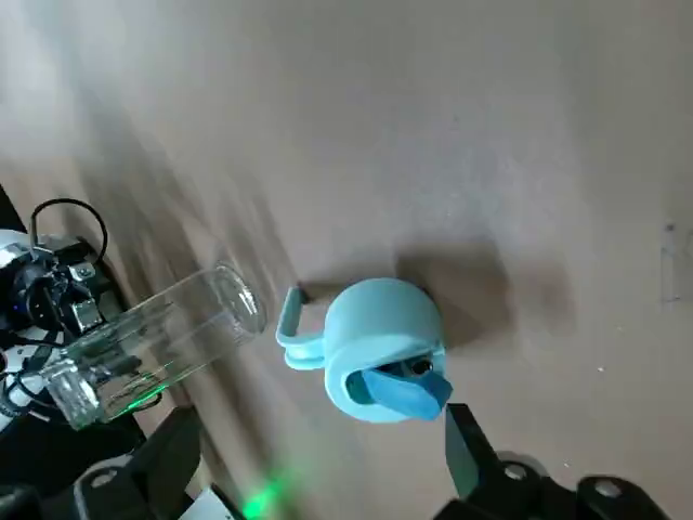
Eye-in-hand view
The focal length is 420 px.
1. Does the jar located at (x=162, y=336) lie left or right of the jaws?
left
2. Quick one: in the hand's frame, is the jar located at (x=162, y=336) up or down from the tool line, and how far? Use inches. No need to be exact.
1 down
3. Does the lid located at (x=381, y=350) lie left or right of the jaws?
right
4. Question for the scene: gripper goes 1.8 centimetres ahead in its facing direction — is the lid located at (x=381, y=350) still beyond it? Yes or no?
Yes.
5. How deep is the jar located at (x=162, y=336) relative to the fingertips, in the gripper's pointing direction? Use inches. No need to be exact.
7
